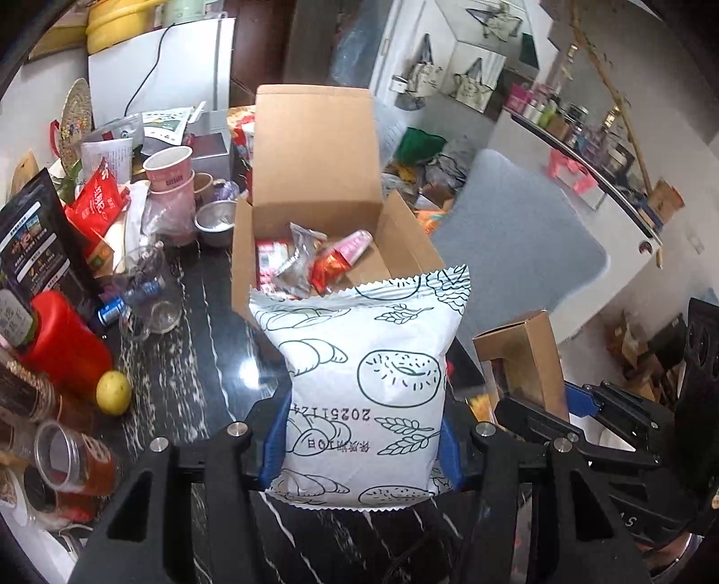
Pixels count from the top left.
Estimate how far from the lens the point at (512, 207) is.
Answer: Roughly 58.8 centimetres from the viewpoint.
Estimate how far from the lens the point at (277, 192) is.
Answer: Roughly 41.0 centimetres from the viewpoint.
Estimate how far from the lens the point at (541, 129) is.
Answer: Roughly 103.4 centimetres from the viewpoint.
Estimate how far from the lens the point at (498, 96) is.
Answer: Roughly 177.6 centimetres from the viewpoint.
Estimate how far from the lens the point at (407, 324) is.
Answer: Roughly 9.2 centimetres from the viewpoint.
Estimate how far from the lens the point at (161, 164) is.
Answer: Roughly 31.3 centimetres from the viewpoint.
